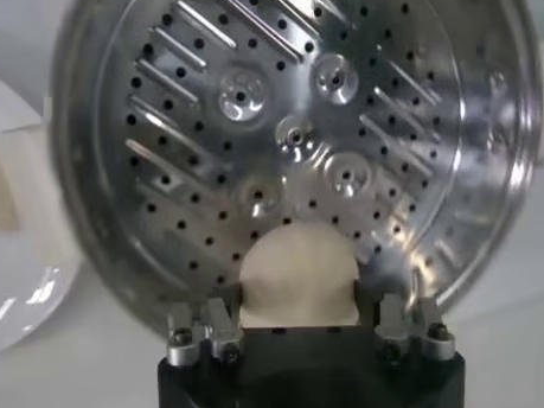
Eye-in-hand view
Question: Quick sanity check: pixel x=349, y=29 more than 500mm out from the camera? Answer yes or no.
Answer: No.

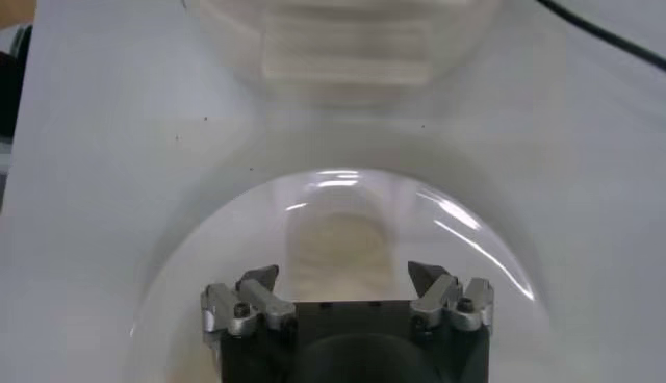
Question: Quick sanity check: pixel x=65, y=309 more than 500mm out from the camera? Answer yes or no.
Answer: No.

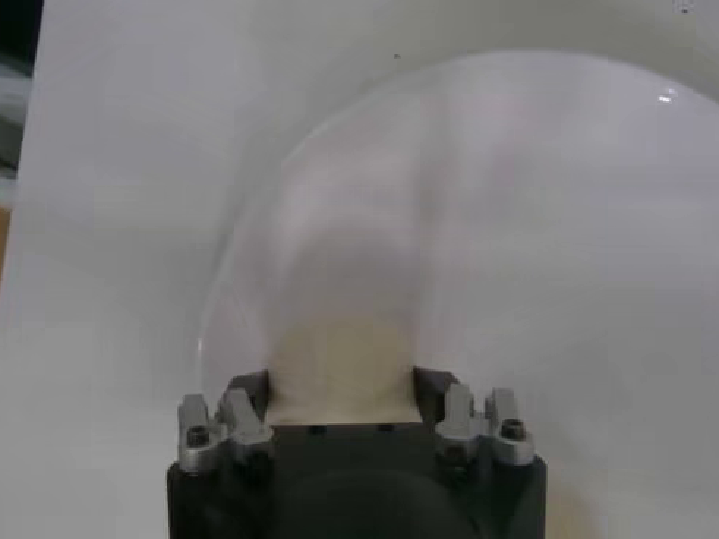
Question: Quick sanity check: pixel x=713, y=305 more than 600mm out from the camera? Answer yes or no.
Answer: No.

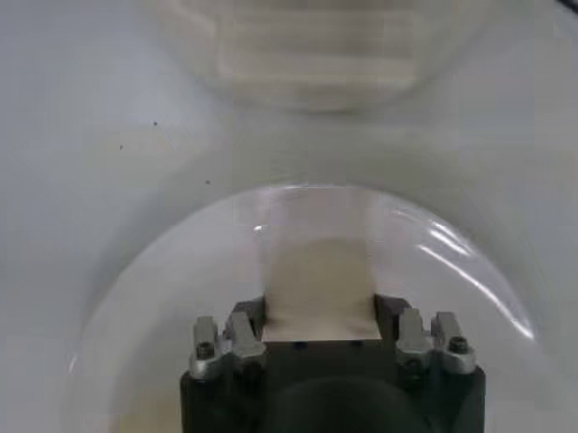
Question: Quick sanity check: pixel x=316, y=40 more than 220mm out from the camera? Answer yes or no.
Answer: Yes.

